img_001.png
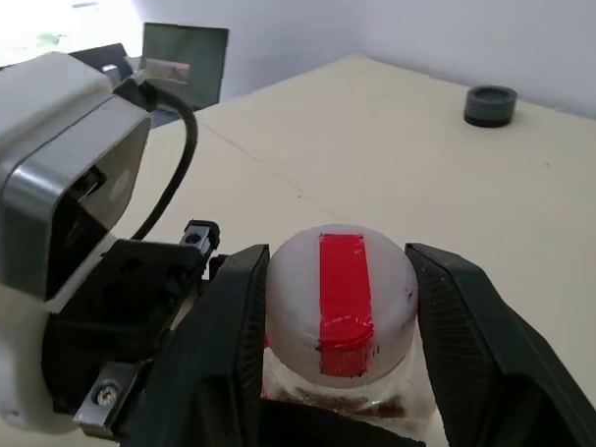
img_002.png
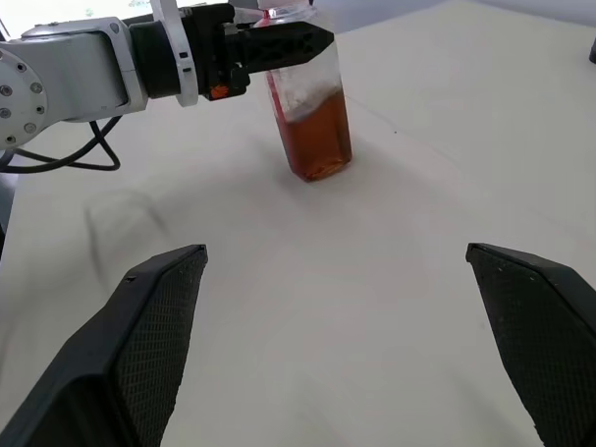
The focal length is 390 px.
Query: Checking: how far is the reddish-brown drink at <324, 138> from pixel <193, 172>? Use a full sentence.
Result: In the real scene, the reddish-brown drink at <324, 138> and pixel <193, 172> are separated by 14.7cm, point to point.
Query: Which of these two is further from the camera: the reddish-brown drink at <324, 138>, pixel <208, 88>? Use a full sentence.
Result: Looking at the reddish-brown drink at <324, 138> and pixel <208, 88>, the one further back is the reddish-brown drink at <324, 138>.
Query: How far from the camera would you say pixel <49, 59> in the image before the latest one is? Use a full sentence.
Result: The camera sees pixel <49, 59> in the image before the latest one at a depth of 9.3cm.
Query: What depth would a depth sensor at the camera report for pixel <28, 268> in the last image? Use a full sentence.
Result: Measured from the camera, pixel <28, 268> in the last image is 32.2cm away.
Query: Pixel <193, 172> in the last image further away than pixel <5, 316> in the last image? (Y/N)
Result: Y
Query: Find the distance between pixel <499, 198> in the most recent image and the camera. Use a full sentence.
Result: Seen from the camera, pixel <499, 198> in the most recent image lies at a depth of 30.1cm.
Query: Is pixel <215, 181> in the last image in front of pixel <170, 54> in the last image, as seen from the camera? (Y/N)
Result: N
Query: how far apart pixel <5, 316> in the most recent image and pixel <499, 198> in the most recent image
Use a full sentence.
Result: Measured point to point, pixel <5, 316> in the most recent image and pixel <499, 198> in the most recent image are 38.6cm apart.
